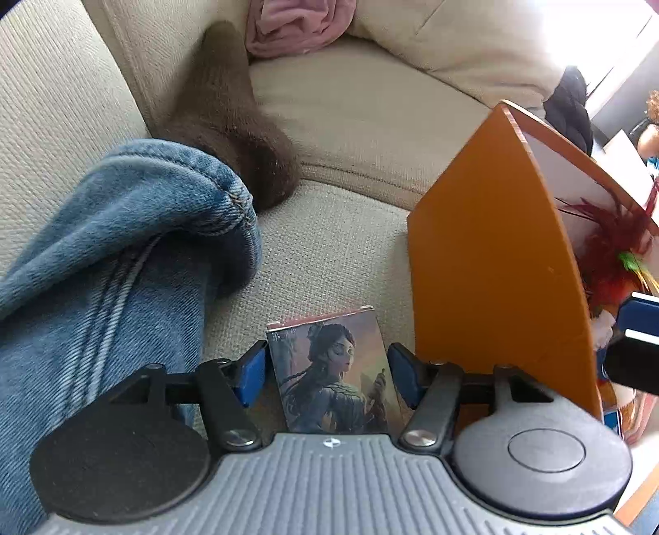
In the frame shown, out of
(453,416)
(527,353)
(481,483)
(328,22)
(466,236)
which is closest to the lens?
(481,483)

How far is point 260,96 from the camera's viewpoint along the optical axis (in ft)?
0.89

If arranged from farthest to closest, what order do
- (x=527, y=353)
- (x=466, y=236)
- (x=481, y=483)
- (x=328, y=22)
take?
(x=328, y=22), (x=466, y=236), (x=527, y=353), (x=481, y=483)

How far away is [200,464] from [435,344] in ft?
0.49

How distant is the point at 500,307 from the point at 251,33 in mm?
353

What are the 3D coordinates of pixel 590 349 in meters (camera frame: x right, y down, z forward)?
(0.085, 0.024, 0.072)

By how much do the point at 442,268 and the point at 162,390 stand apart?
15.8 centimetres

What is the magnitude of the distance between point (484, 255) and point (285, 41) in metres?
0.34

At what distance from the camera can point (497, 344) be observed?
4.70 inches

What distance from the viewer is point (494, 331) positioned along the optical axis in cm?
12.3

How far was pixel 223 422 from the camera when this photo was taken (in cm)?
6.5

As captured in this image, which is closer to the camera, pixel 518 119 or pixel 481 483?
pixel 481 483

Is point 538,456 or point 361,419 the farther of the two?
point 361,419

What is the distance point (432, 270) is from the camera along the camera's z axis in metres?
0.19

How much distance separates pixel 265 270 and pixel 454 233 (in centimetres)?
12.3

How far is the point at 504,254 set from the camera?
0.403 feet

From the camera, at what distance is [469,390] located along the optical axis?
8.7 centimetres

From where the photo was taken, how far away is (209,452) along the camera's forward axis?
54 millimetres

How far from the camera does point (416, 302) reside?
205 millimetres

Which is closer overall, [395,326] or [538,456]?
[538,456]

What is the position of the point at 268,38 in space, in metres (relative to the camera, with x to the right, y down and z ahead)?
(-0.074, -0.279, 0.273)

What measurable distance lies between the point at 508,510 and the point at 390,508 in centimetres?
2.2

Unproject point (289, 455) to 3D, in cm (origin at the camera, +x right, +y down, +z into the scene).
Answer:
(-0.9, 3.7, 5.5)
